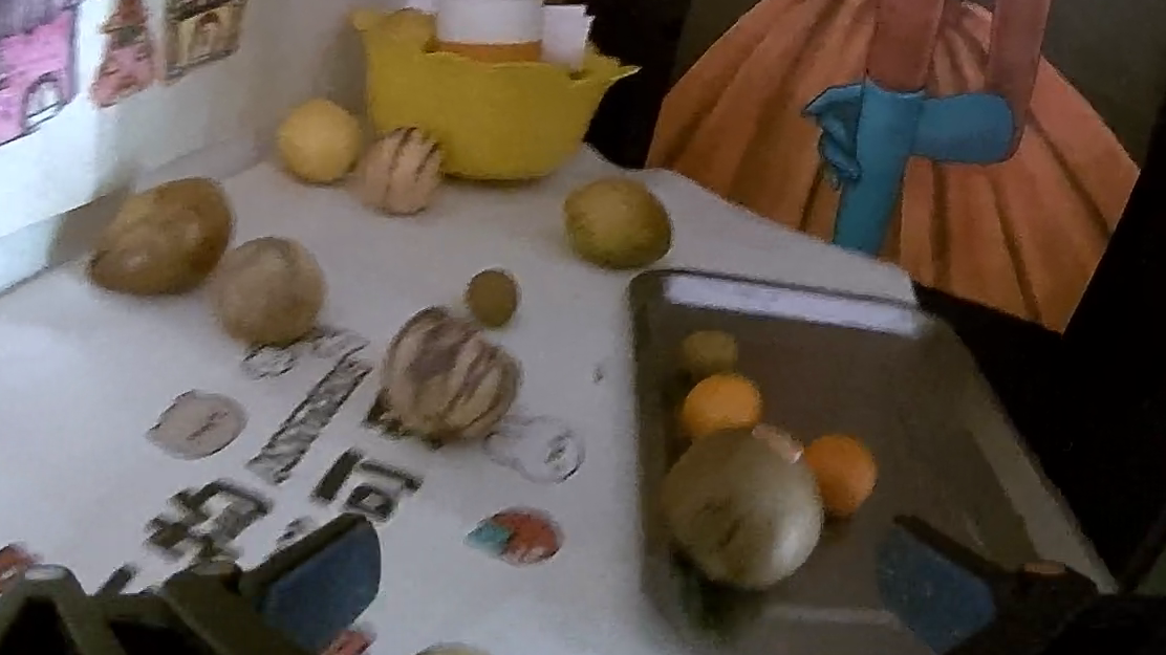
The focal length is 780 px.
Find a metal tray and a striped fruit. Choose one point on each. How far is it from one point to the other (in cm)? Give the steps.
Metal tray: pixel (880, 370), depth ≈ 43.9 cm
Striped fruit: pixel (449, 385), depth ≈ 27.2 cm
Difference across the image ≈ 21.2 cm
Depth difference = 43.9 - 27.2 = 16.7 cm
Distance = sqrt(difference across the image^2 + depth difference^2) = sqrt(21.2^2 + 16.7^2) = 27.0 cm
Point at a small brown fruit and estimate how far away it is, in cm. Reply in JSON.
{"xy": [267, 285], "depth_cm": 30.2}
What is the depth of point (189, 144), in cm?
39.0
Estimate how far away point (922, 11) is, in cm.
78.7
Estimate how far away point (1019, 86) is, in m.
0.80
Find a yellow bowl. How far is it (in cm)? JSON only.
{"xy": [501, 119], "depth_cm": 50.7}
